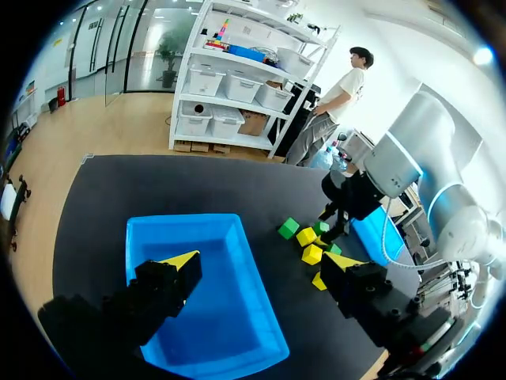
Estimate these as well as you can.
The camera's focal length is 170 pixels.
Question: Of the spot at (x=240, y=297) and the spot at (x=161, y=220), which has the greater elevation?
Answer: spot at (x=161, y=220)

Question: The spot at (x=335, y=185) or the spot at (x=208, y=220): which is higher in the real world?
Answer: spot at (x=335, y=185)

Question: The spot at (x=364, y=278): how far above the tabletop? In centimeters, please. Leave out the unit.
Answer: 22.7

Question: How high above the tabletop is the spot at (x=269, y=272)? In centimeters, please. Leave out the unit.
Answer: 0.0

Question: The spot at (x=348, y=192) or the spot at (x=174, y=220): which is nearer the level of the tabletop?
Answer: spot at (x=174, y=220)

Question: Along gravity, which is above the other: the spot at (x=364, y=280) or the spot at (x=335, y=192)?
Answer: spot at (x=364, y=280)

